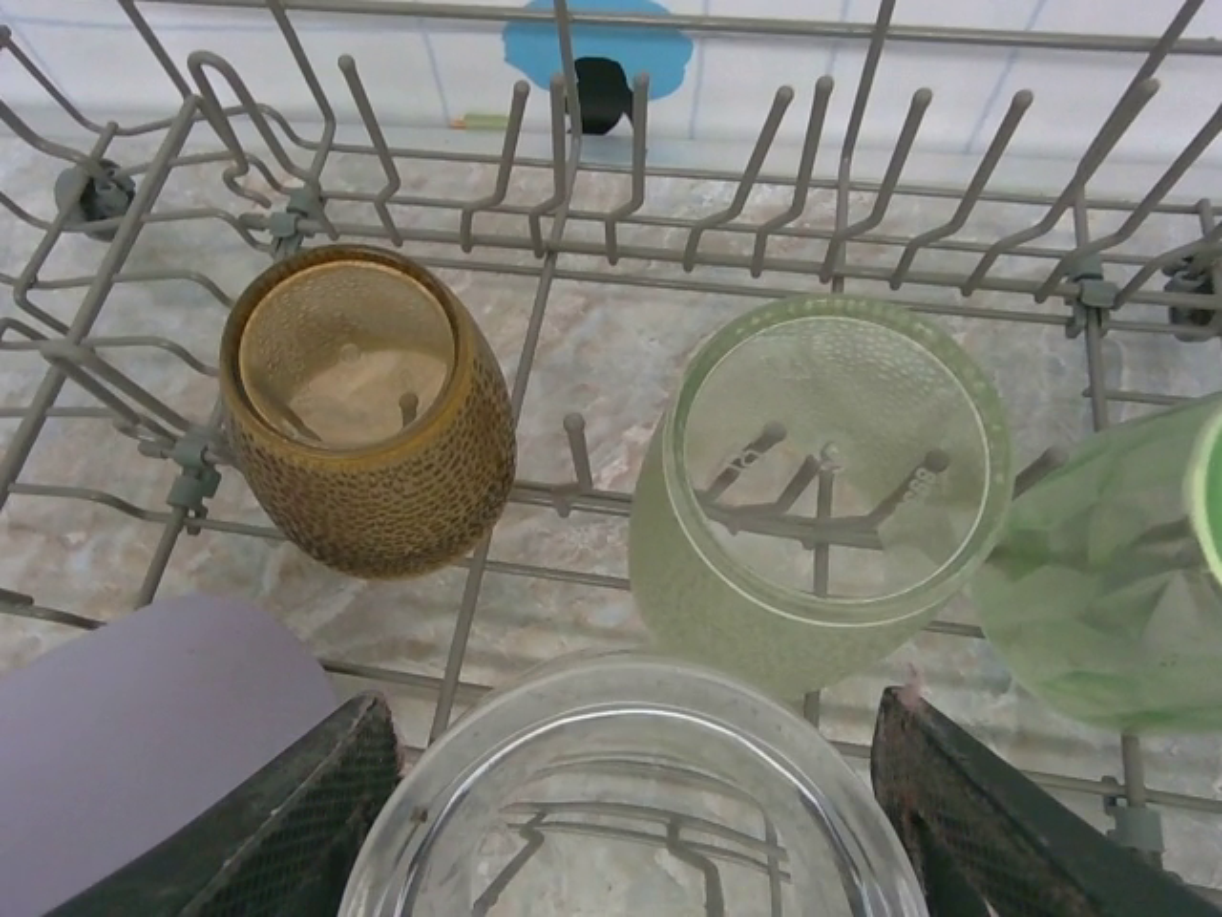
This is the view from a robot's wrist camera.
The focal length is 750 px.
### If you covered the half of the photo that doesn't show the pale green tumbler at (1096, 593), which half would stay visible, right or left?
right

### Which side of the image centre is crowded by the pale green tumbler at (1096, 593), left or right?
right

### Scanning upward from the bottom edge of the image, which of the amber tumbler at (363, 383) or the pale green tumbler at (1096, 593) do you hit last?
the amber tumbler

### If the screen darkens row by row starting at the top, which of the pale green tumbler at (1096, 593) or the amber tumbler at (363, 383) goes dark first?
the amber tumbler

